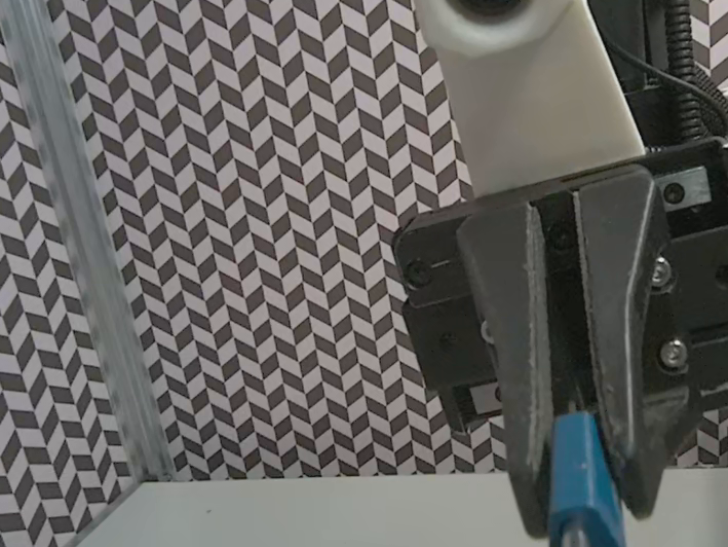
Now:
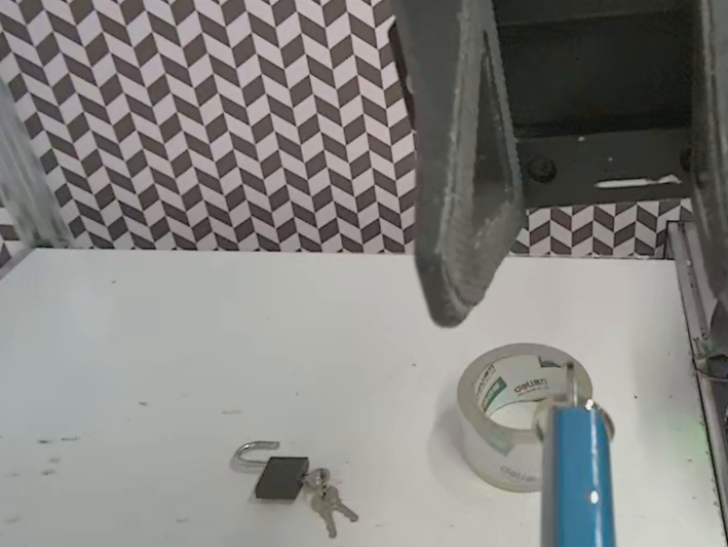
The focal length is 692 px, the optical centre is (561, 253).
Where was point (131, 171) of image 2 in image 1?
[233, 406]
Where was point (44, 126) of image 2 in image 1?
[164, 371]
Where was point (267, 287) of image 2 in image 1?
[347, 512]
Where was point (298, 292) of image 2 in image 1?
[374, 516]
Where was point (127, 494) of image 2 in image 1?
out of view
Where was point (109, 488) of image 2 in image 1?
out of view
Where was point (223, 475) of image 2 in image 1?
out of view
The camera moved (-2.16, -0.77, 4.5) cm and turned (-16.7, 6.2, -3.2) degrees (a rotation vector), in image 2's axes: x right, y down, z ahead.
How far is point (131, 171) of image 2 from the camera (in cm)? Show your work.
Same point in image 1: (233, 406)
Lens distortion: small, but non-square pixels can throw off triangulation
Estimated depth ≈ 78.4 cm
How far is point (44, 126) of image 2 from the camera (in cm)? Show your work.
Same point in image 1: (164, 371)
Lens distortion: small, but non-square pixels can throw off triangulation
Estimated depth ≈ 75.3 cm
